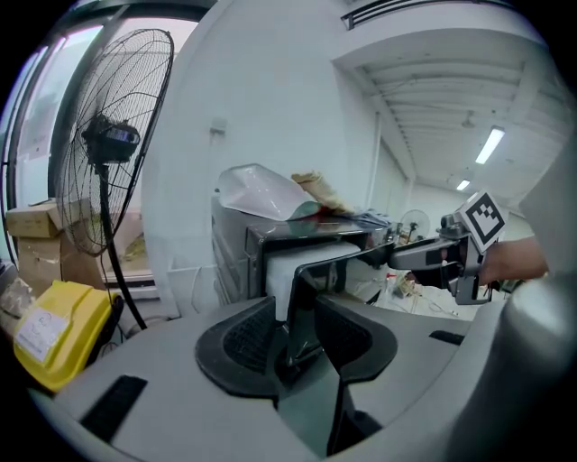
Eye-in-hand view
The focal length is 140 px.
What is the direct line distance between the surface at column 233, row 205 and the surface at column 310, row 133? Roughly is fine. Write numbers in words. -> one hundred nine centimetres
Depth-wise, which is further back, the surface at column 394, row 161 or the surface at column 376, row 124? -> the surface at column 394, row 161
I wonder if the surface at column 300, row 165 is further away from the camera than the surface at column 386, row 226. -> yes
Seen from the camera, which is farther off, the surface at column 310, row 133 or the surface at column 233, row 205? -> the surface at column 310, row 133
Depth estimate for the surface at column 370, row 140, please. Roughly is fine. Write numbers in words. -> one hundred sixty-one centimetres
Say how far the surface at column 370, row 140 is from the surface at column 300, row 165. Roughly is fine. Write numbers in words. -> one hundred forty-six centimetres
Can you estimate how far the surface at column 394, row 161 is from the surface at column 376, row 124? Roughly is fine. Write numbers in words. -> one hundred fifty-two centimetres
